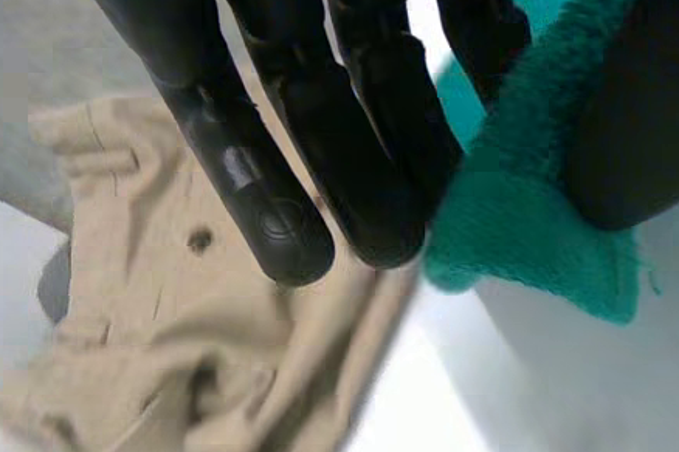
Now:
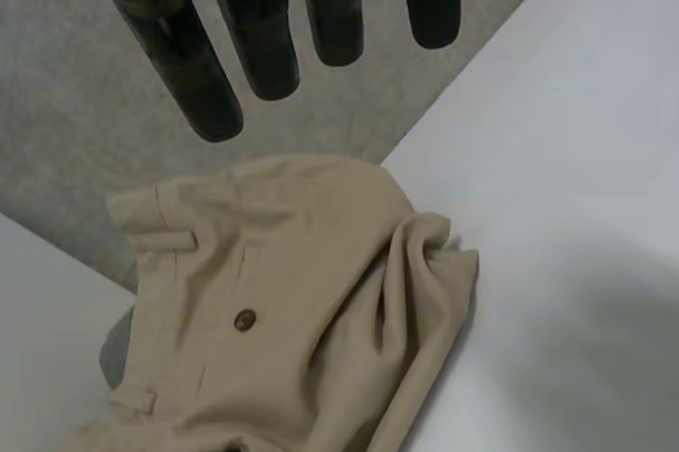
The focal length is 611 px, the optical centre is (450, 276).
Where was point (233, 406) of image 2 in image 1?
[203, 320]
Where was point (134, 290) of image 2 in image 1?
[64, 223]
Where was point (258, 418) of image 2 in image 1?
[230, 331]
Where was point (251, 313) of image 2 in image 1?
[206, 232]
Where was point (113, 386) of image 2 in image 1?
[57, 320]
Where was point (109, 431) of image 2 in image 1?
[61, 362]
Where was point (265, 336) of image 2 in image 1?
[225, 253]
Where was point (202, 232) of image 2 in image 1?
[142, 151]
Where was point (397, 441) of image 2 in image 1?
[376, 345]
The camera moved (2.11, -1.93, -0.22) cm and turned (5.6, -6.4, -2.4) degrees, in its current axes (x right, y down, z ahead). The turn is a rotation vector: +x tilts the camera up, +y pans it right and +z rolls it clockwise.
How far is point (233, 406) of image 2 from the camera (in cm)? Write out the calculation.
Same point in image 1: (203, 320)
Lens distortion: small
With the camera's turn undone = (203, 320) rotated by (-5.6, 6.4, 2.4) degrees = (274, 369)
Parallax in x = 274 − 233 = 41 px
Pixels from centre = 274 − 450 = -176 px
Depth = (focal length × move right − pixels from centre × move ahead) ÷ parallax = (611 × 2.11 − (-176) × (-0.22)) ÷ 41 = (1289.21 − 38.72) ÷ 41 = 1250.49 ÷ 41 = 30.5 cm
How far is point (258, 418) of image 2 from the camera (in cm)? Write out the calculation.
Same point in image 1: (230, 331)
Lens distortion: small
With the camera's turn undone = (230, 331) rotated by (-5.6, 6.4, 2.4) degrees = (299, 381)
Parallax in x = 299 − 258 = 41 px
Pixels from centre = 299 − 450 = -151 px
Depth = (focal length × move right − pixels from centre × move ahead) ÷ parallax = (611 × 2.11 − (-151) × (-0.22)) ÷ 41 = (1289.21 − 33.22) ÷ 41 = 1255.99 ÷ 41 = 30.6 cm
